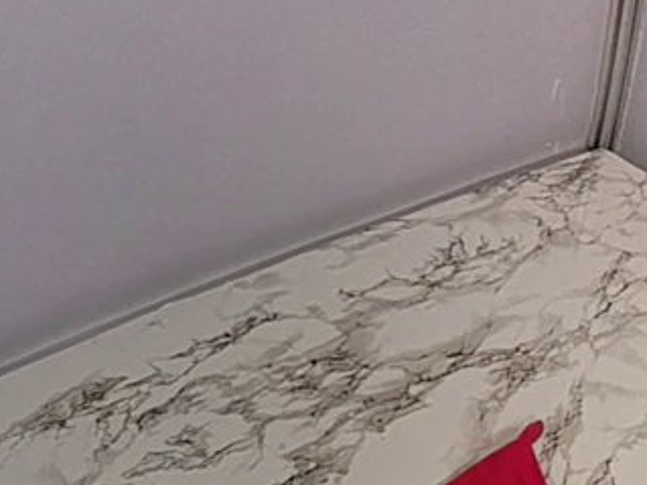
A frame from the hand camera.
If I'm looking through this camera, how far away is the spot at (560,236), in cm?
68.8 cm
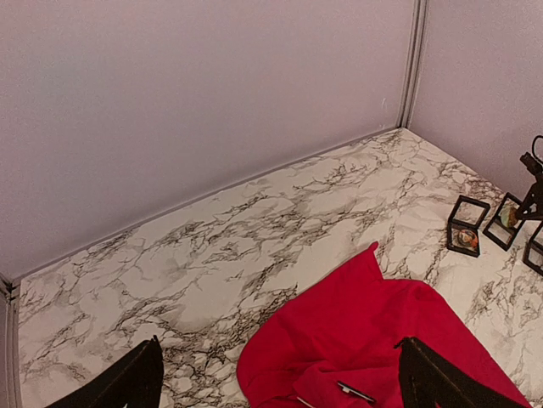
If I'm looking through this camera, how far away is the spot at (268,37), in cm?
49.0 cm
